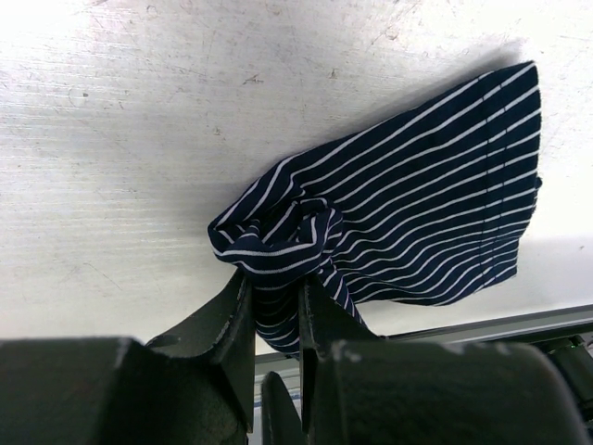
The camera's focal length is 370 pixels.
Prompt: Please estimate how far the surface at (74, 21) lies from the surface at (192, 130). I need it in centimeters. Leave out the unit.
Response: 4

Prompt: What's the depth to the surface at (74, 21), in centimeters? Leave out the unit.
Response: 9

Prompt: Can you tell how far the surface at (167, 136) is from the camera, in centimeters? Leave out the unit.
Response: 11

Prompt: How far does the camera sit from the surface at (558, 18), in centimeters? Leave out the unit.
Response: 11

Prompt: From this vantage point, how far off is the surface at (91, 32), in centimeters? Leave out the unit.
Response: 9

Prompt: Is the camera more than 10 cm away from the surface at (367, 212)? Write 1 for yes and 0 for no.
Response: 1

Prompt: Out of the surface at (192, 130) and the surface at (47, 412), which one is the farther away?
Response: surface at (192, 130)

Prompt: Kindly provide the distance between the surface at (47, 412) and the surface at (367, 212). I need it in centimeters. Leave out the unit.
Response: 14

